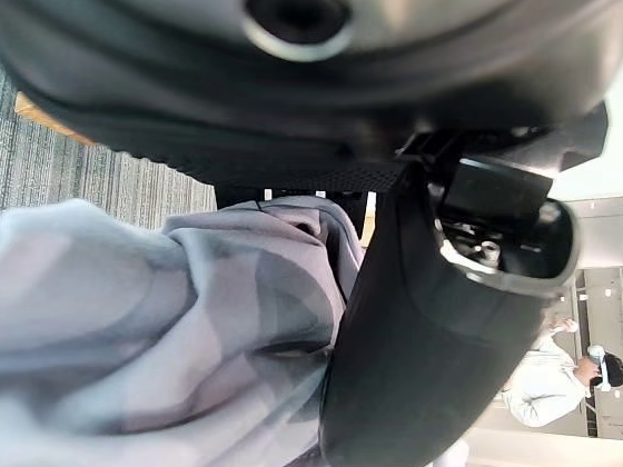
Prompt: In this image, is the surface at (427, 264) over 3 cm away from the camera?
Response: Yes.

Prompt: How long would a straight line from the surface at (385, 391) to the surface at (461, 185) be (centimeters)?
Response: 5

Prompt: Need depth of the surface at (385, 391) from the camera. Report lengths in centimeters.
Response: 8

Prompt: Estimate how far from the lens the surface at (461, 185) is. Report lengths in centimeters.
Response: 7

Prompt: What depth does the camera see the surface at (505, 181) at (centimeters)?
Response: 6

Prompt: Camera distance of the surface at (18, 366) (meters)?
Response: 0.08

